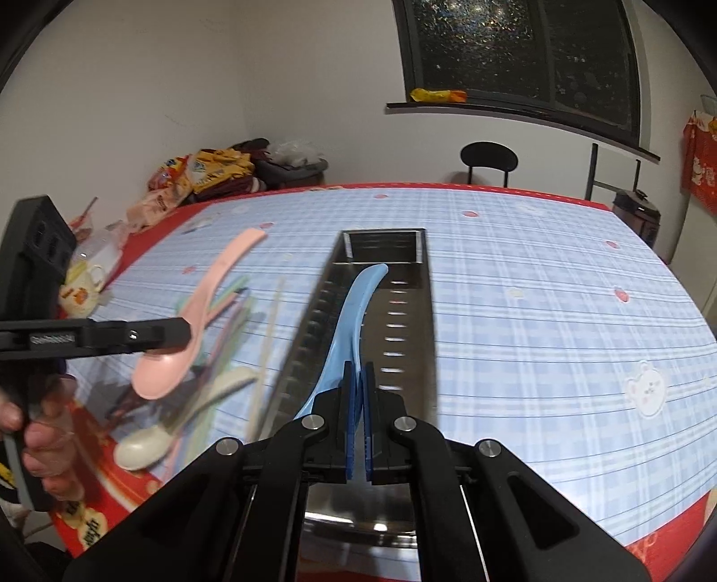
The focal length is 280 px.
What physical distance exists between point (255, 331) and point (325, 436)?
20.1cm

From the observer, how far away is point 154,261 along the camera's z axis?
0.439 metres

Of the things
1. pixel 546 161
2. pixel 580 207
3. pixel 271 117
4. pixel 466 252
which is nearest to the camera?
pixel 466 252

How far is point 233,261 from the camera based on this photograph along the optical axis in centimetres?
17.0

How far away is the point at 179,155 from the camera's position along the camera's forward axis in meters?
0.835

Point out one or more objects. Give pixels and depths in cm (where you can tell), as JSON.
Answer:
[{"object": "black chair", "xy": [488, 164], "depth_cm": 92.2}, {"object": "cream spoon", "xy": [147, 447], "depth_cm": 14.3}, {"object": "tray", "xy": [403, 313], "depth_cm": 25.1}, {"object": "blue spoon", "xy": [354, 313], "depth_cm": 15.0}, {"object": "mug", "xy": [83, 286]}, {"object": "blue checked tablecloth", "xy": [537, 313], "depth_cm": 22.5}]

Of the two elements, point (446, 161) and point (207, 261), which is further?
point (446, 161)

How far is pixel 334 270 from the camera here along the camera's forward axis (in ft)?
0.858

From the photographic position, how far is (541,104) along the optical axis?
0.871 m

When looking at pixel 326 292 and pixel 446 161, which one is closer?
pixel 326 292

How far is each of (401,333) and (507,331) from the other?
9.5 centimetres

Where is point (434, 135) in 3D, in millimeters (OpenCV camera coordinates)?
(356, -738, 1065)

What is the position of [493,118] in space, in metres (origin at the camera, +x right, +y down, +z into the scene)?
(0.613, -0.804, 0.930)

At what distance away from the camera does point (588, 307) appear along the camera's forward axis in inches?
8.53

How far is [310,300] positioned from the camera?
0.710 ft

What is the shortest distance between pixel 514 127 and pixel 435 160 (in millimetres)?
432

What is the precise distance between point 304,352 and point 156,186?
917 millimetres

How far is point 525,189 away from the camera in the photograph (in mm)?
1087
